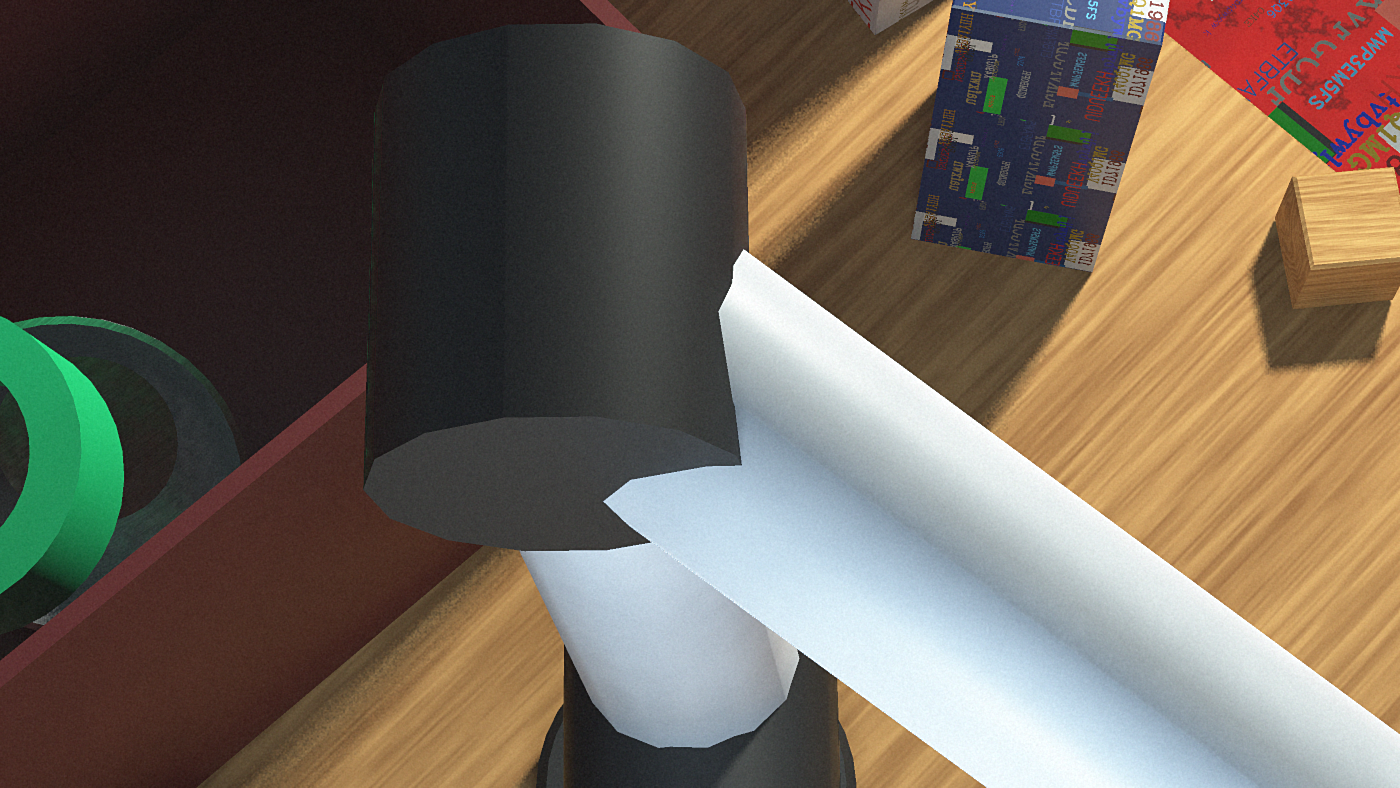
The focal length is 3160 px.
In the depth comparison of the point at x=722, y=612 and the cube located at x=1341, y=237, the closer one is the point at x=722, y=612.
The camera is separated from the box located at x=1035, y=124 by 1.2 metres.
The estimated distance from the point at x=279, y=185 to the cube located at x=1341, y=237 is 0.4 metres.
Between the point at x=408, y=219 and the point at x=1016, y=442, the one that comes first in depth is the point at x=408, y=219.
